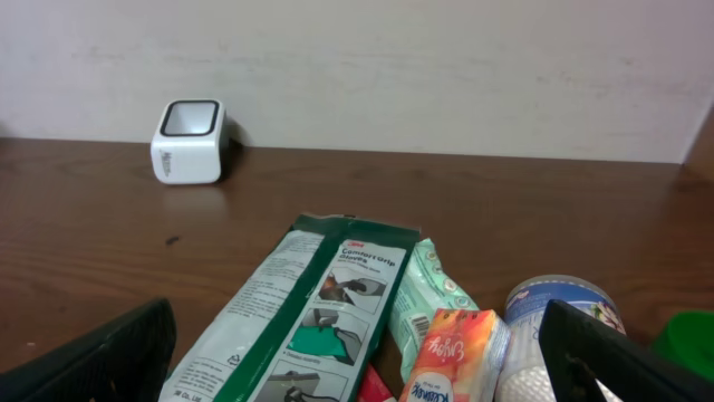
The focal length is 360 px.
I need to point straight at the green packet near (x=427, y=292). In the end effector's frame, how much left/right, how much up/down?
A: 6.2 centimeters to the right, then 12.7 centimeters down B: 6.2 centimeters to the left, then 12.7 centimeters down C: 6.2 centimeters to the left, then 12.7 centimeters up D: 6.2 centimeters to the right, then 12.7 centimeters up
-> A
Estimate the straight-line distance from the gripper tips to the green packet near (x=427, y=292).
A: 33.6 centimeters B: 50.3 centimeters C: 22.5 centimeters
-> C
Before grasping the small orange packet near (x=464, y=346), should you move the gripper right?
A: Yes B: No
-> A
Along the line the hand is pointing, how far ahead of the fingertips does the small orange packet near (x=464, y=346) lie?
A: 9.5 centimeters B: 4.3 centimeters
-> A
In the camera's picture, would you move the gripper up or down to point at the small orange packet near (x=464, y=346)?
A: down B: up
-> A
